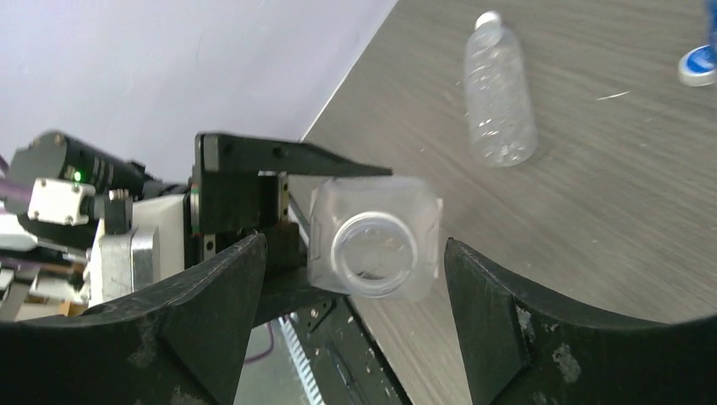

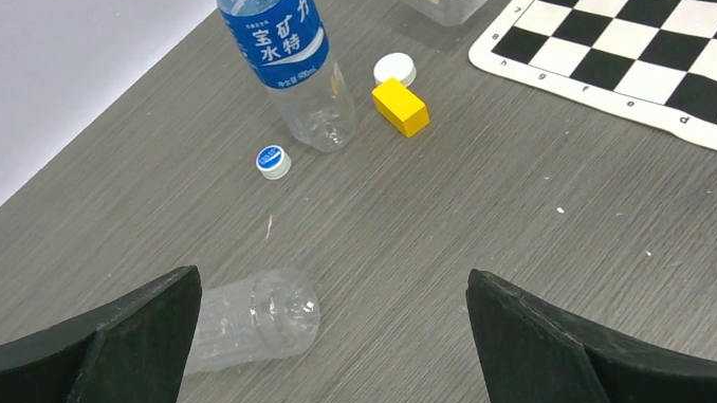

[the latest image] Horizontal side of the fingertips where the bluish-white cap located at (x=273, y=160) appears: left
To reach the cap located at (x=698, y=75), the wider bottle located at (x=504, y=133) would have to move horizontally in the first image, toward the right.
